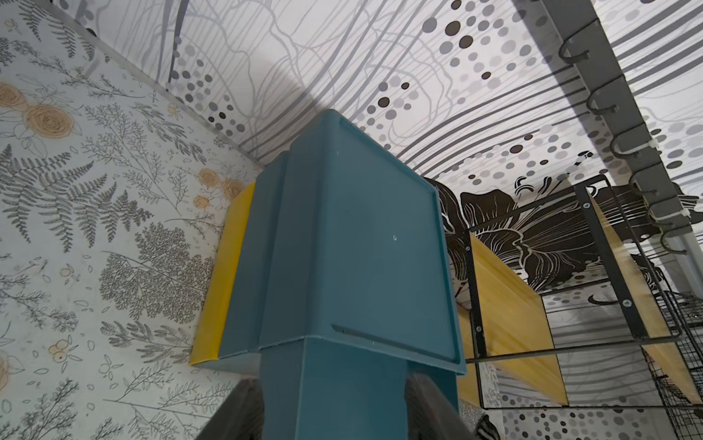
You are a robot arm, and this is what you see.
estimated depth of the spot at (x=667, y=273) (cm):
64.7
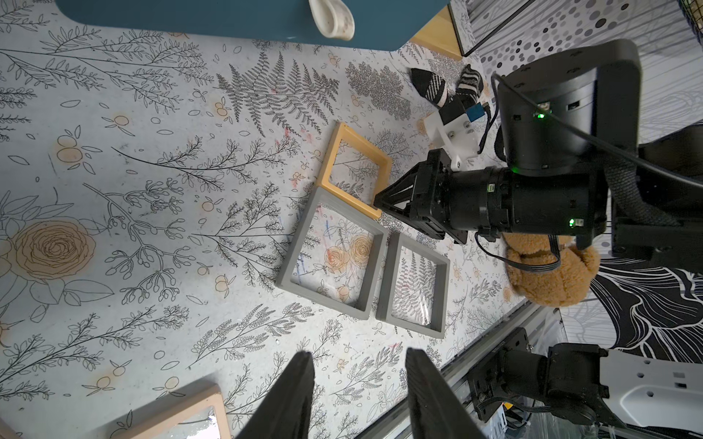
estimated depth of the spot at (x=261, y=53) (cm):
29.0
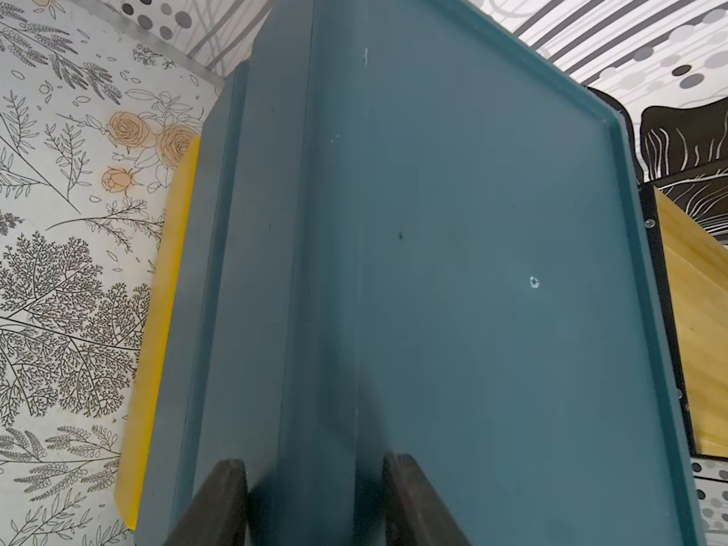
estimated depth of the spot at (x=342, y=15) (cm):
11.9
